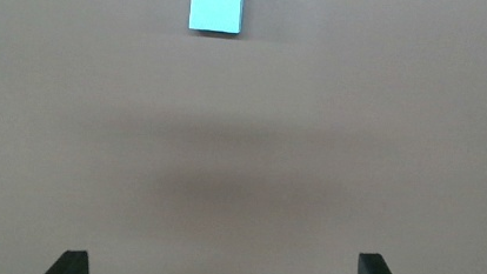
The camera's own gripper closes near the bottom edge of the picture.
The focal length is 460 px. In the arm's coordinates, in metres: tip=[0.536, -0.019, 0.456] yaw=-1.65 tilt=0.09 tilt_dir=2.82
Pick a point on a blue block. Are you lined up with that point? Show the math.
Blue block: pixel (215, 1)
Where the gripper would land: (254, 75)
Offset right in the picture ≈ -0.043 m
Offset up in the picture ≈ 0.098 m
Picture right, in the arm's axes = (cos(yaw), sin(yaw)) = (cos(-1.65), sin(-1.65)) = (-0.079, -0.997)
Picture up, in the arm's axes = (-sin(yaw), cos(yaw)) = (0.997, -0.079)
Move = offset right · picture right + offset up · picture up = -0.043 · (-0.079, -0.997) + 0.098 · (0.997, -0.079) = (0.101, 0.035) m
Goal = tip + move = (0.536, -0.019) + (0.101, 0.035) = (0.637, 0.016) m
Length of the move = √(0.101² + 0.035²) = 0.107 m
Lined up (within 0.02 m)? 0.107 ≥ 0.02, so no
